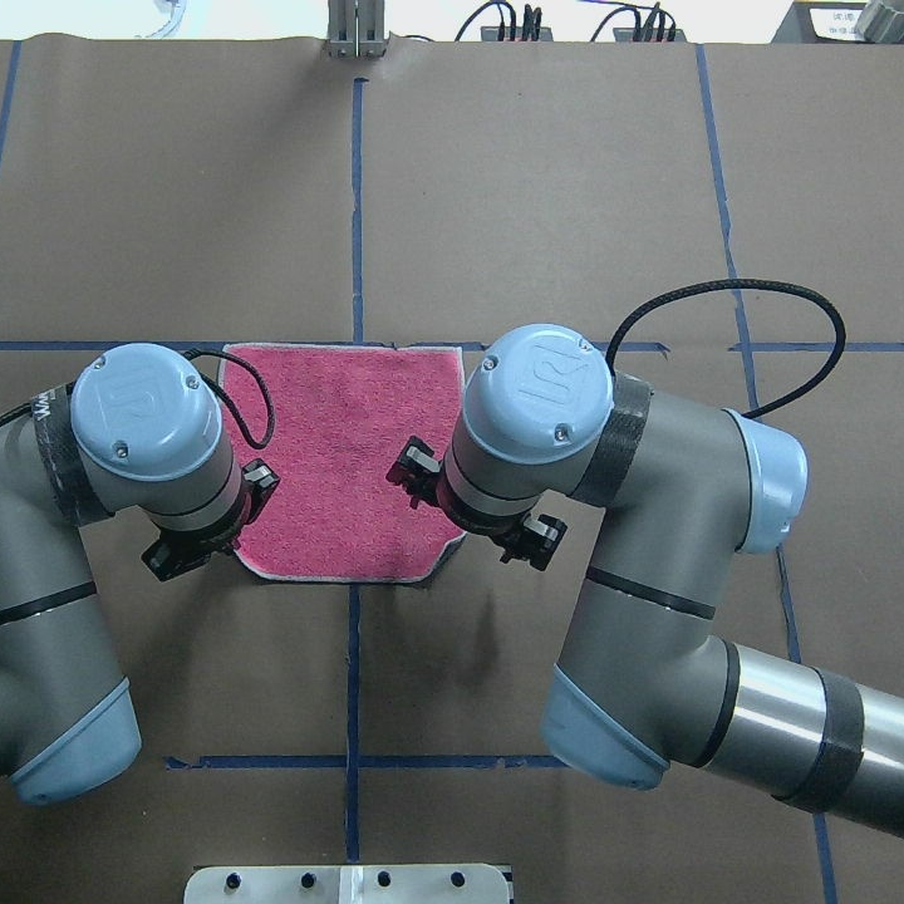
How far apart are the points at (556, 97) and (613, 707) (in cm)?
77.3
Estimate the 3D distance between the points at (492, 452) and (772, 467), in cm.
15.3
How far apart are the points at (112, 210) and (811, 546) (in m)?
0.788
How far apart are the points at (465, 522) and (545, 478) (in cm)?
14.4
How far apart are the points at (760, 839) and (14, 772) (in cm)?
59.5
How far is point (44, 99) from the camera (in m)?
0.990
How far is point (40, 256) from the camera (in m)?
0.931
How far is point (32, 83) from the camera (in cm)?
100.5
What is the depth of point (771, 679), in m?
0.483
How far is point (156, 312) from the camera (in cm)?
90.8
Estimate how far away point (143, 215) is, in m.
0.946
